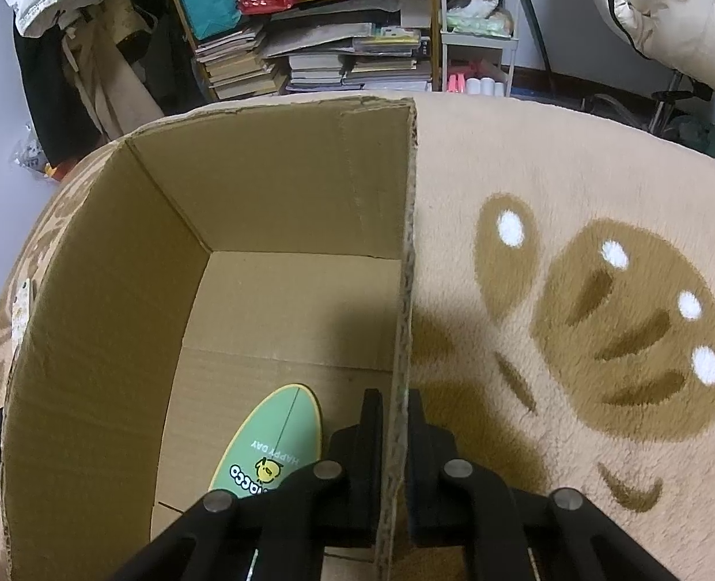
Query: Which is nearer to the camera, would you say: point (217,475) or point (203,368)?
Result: point (217,475)
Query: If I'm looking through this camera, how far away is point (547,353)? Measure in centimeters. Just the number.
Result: 17.2
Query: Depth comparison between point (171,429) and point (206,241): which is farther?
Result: point (206,241)
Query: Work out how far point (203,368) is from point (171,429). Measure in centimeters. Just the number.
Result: 4.3
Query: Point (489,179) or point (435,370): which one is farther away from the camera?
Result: point (489,179)
